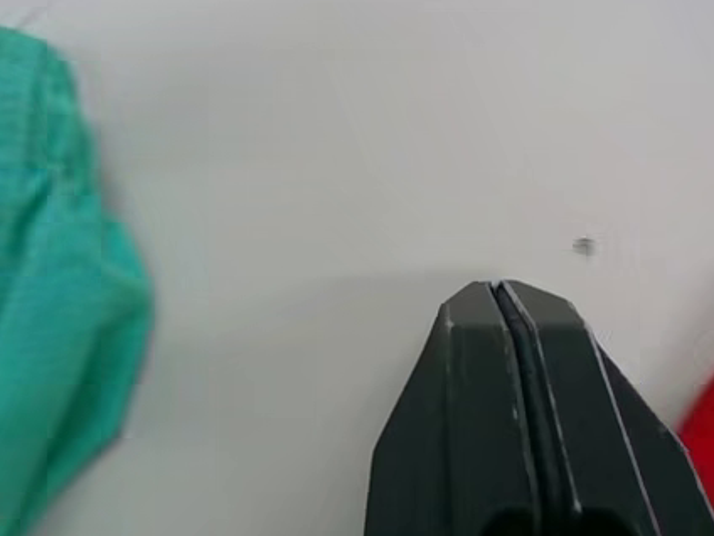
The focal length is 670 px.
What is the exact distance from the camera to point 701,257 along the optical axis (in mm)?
99

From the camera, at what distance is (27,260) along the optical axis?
108 millimetres

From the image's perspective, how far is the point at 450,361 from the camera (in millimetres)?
69

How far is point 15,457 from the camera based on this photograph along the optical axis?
9.5 cm

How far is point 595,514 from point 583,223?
61mm

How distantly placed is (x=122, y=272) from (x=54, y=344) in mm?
15

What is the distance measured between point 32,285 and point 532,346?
76mm

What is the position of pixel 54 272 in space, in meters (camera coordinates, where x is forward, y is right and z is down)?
(0.105, -0.046, 0.001)

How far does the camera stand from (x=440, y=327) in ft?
0.249

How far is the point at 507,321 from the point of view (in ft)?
0.251

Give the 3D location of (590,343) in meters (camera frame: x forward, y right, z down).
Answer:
(0.070, 0.025, 0.008)

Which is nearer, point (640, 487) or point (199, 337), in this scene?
point (640, 487)

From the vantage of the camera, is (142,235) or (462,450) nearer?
(462,450)

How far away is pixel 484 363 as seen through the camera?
0.068 m

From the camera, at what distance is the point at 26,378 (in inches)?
3.86

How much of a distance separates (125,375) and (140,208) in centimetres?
3.3

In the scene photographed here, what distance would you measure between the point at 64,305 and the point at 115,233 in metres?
0.016

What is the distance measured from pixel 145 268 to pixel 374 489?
6.5cm

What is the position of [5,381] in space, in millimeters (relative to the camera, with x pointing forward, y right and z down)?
(98, -49, 16)

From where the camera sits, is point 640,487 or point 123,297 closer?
point 640,487

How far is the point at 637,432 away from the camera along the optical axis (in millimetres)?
62
